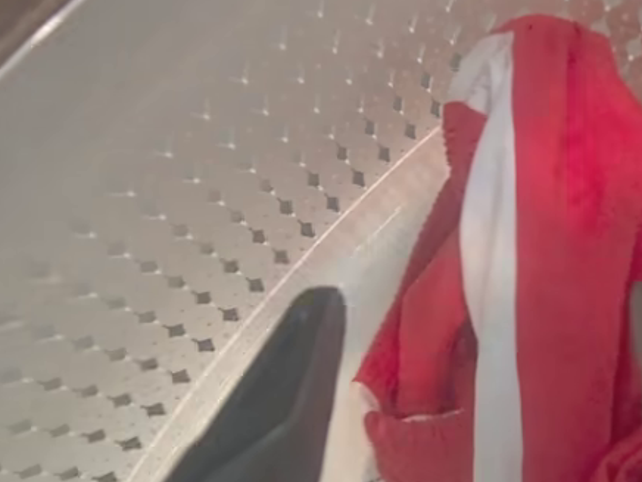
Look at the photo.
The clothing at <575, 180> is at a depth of sixteen centimetres.
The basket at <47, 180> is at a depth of fifteen centimetres.
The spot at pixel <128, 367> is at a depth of twenty-one centimetres.
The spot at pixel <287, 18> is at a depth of seventeen centimetres.
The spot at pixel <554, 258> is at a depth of fifteen centimetres.
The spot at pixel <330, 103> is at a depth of twenty centimetres.
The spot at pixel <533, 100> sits sixteen centimetres from the camera.
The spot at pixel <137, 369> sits twenty-one centimetres from the camera.
